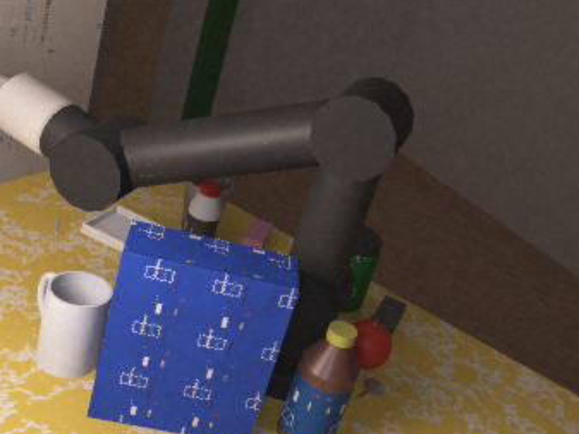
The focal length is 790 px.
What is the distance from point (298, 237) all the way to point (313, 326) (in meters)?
0.100

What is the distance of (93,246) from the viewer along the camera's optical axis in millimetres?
1091

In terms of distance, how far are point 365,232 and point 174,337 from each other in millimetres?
414

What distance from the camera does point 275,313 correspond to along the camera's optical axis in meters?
0.756

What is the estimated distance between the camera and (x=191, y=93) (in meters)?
2.906

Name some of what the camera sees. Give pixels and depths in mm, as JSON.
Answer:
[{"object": "box", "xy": [193, 333], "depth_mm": 764}, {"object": "mug", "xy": [71, 325], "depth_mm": 819}, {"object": "bottle", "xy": [320, 391], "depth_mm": 808}]

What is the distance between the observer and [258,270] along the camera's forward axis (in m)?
0.757

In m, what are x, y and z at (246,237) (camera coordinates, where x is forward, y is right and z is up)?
(1.181, -0.063, -0.031)

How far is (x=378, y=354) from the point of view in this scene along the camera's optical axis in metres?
0.978

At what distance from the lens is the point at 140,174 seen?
862 millimetres

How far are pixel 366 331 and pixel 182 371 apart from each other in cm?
28.3

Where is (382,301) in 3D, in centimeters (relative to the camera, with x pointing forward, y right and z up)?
(113.1, 13.4, -12.1)

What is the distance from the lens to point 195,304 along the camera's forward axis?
0.749 metres

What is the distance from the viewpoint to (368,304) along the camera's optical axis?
115.4 cm
